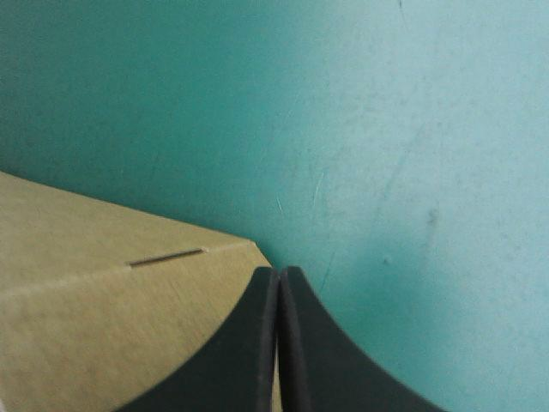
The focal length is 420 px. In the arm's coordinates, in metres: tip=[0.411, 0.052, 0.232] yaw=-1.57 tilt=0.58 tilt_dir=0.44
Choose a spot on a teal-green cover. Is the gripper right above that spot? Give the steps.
Teal-green cover: pixel (386, 129)
Spot straight below the gripper: (339, 274)
Gap right in the picture ≈ 0.031 m
Gap up in the picture ≈ 0.092 m
Picture right, in the arm's axes = (cos(yaw), sin(yaw)) = (cos(-1.57), sin(-1.57)) = (0.001, -1.000)
Picture up, in the arm's axes = (-sin(yaw), cos(yaw)) = (1.000, 0.001)
Move = gap right × picture right + gap up × picture up = 0.031 × (0.001, -1.000) + 0.092 × (1.000, 0.001) = (0.092, -0.031) m
New position = tip + move = (0.411, 0.052) + (0.092, -0.031) = (0.503, 0.021) m
Distance to move = √(0.092² + (-0.031)²) = 0.097 m
Lined up (within 0.02 m)? 0.097 ≥ 0.02, so no
